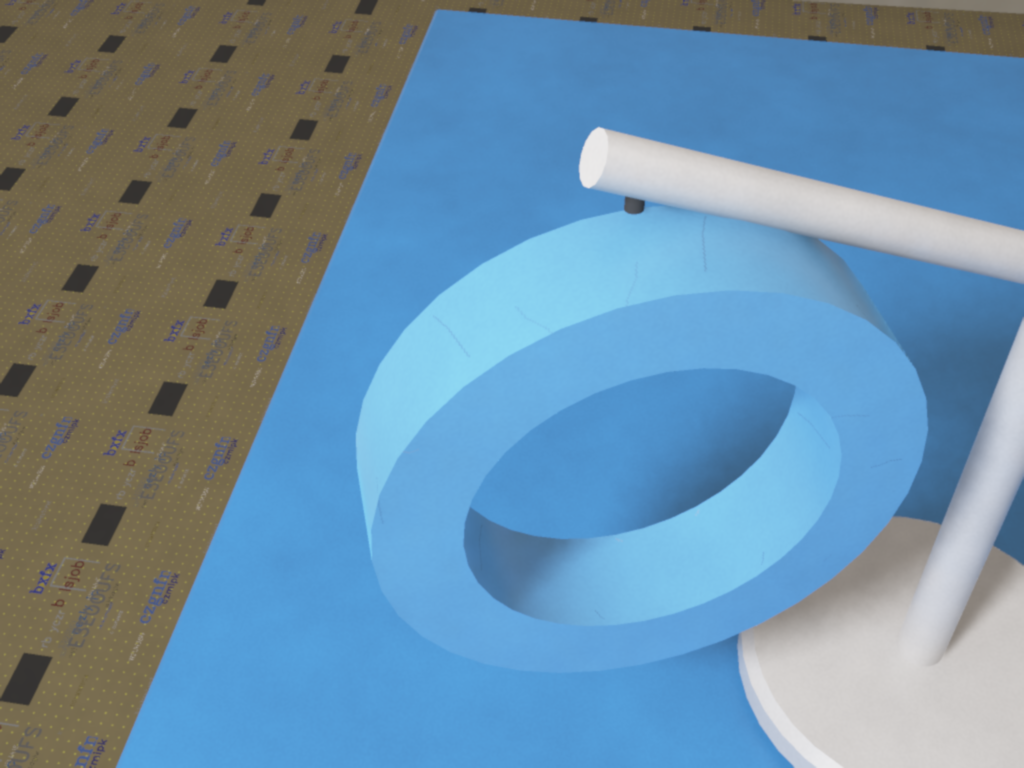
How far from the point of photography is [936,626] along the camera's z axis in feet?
1.092

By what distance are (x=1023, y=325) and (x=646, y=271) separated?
0.105m

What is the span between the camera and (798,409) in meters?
0.262

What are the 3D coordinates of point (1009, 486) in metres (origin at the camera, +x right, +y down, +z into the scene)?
(0.117, 0.024, 0.292)

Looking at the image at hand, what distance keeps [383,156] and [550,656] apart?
12.80 inches

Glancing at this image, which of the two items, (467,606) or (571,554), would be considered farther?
(571,554)

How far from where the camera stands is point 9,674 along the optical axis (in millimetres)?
1392

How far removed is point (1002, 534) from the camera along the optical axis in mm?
397

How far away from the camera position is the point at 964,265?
238mm

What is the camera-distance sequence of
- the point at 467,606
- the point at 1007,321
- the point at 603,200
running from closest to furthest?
the point at 467,606, the point at 1007,321, the point at 603,200

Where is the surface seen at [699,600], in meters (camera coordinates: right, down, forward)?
(0.041, 0.047, 0.269)

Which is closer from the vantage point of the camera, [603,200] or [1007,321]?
[1007,321]

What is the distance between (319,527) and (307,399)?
0.193ft

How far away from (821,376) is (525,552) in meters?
0.082

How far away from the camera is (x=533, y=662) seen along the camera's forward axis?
0.887 ft

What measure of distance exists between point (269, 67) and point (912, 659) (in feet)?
7.068

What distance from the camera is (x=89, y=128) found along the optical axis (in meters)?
2.168

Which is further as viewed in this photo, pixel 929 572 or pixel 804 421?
pixel 929 572

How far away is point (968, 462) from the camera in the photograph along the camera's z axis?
11.67 inches

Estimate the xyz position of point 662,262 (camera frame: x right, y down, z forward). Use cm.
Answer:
(2.5, -2.0, 20.8)

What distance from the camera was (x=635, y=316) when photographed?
0.666ft

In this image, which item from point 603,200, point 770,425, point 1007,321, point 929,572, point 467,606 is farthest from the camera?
point 603,200

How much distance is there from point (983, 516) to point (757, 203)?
12.7 centimetres
